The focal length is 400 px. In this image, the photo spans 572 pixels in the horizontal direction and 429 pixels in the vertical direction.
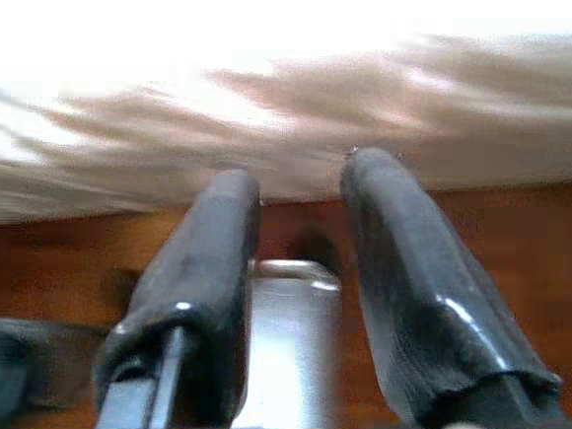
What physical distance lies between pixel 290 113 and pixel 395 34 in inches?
3.40

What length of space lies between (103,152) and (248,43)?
0.469ft

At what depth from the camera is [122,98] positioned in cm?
27.4

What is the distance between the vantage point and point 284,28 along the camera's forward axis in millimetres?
252

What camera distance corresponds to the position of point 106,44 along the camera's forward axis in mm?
262

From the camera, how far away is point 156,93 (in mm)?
273

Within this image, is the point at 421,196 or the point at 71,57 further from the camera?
the point at 71,57

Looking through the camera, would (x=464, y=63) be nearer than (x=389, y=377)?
No

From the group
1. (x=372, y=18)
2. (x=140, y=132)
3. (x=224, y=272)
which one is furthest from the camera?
(x=140, y=132)

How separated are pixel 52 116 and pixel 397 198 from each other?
29.3cm

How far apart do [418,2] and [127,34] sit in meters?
0.187

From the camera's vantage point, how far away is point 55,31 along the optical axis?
0.865 ft

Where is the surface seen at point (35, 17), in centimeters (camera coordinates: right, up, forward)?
(-16.6, 13.1, 26.4)

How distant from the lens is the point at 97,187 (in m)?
0.354

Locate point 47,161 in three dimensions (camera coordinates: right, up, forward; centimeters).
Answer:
(-18.9, 4.2, 31.4)

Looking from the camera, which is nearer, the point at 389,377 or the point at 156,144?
the point at 389,377

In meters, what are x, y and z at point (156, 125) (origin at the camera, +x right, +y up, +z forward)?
(-0.095, 0.064, 0.288)

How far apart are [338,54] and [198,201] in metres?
0.213

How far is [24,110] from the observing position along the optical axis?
0.283 meters

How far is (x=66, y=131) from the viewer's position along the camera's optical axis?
29.1 cm

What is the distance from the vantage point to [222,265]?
0.201 ft

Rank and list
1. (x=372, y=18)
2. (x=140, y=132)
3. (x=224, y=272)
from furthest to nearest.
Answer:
(x=140, y=132)
(x=372, y=18)
(x=224, y=272)

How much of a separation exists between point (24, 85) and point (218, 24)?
0.142 m
